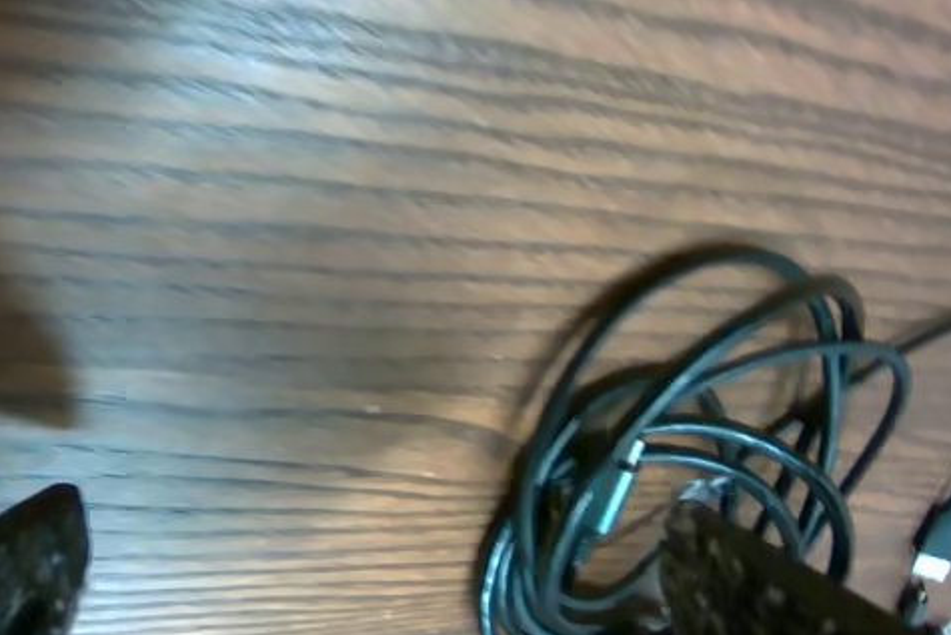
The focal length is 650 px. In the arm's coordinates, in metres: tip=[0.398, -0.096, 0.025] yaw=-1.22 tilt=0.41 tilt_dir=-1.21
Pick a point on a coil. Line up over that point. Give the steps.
Coil: at (703, 415)
Spot straight below the gripper: (308, 403)
Error right in the picture: about 0.100 m
Error up in the picture: about -0.026 m
Picture right, in the arm's axes = (cos(yaw), sin(yaw)) = (cos(-1.22), sin(-1.22)) = (0.344, -0.939)
Picture up, in the arm's axes = (-sin(yaw), cos(yaw)) = (0.939, 0.344)
Move = error right * picture right + error up * picture up = 0.100 * (0.344, -0.939) + (-0.026) * (0.939, 0.344) = (0.010, -0.103) m
Target = tip + move = (0.398, -0.096) + (0.010, -0.103) = (0.408, -0.199) m
Distance to move = sqrt(0.010^2 + (-0.103)^2) = 0.103 m
Lined up before moving (within 0.02 m)? 0.103 >= 0.02, so no
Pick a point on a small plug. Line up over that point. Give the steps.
Small plug: at (941, 533)
Spot straight below the gripper: (308, 403)
Error right in the picture: about 0.283 m
Error up in the picture: about -0.145 m
Picture right, in the arm's axes = (cos(yaw), sin(yaw)) = (cos(-1.22), sin(-1.22)) = (0.344, -0.939)
Picture up, in the arm's axes = (-sin(yaw), cos(yaw)) = (0.939, 0.344)
Move = error right * picture right + error up * picture up = 0.283 * (0.344, -0.939) + (-0.145) * (0.939, 0.344) = (-0.039, -0.316) m
Target = tip + move = (0.398, -0.096) + (-0.039, -0.316) = (0.359, -0.412) m
Distance to move = sqrt((-0.039)^2 + (-0.316)^2) = 0.318 m
Lined up before moving (within 0.02 m)? 0.318 >= 0.02, so no
